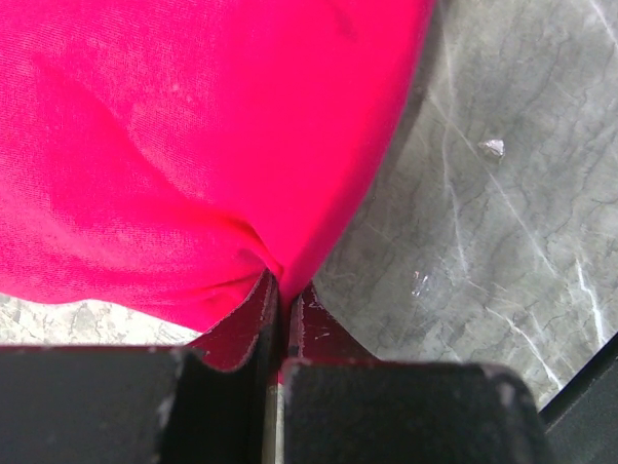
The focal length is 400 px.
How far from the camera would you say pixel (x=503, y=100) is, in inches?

Depth: 5.2 in.

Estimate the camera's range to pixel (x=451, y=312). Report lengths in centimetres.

14.7 cm from the camera.

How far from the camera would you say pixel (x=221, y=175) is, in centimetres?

Looks like 14.2 cm.

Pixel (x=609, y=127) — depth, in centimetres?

Looks like 12.9 cm.

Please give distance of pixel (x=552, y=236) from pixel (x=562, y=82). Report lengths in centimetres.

About 5.1 cm apart.

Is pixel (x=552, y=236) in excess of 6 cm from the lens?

yes

